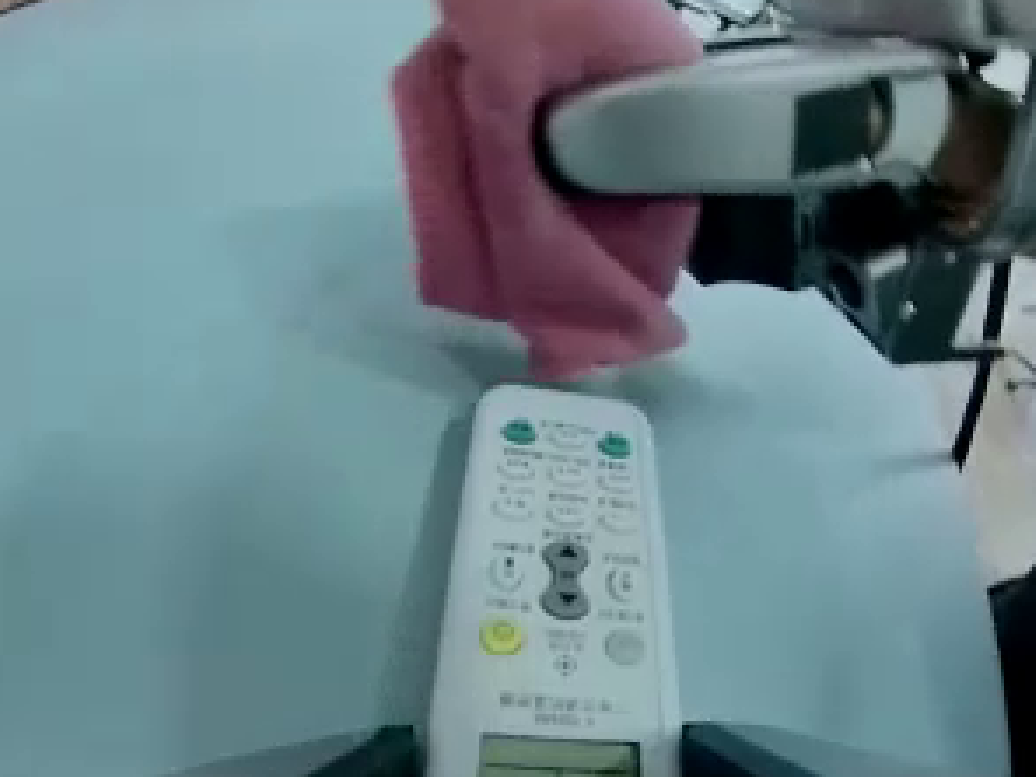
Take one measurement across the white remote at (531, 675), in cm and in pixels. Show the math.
True span ≈ 4.5 cm
Edge pixels: (439, 675), (673, 675)
Span in pixels = 673 - 439 = 234 px
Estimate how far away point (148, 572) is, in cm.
10.4
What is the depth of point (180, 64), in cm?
23.5
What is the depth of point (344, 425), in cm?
14.2
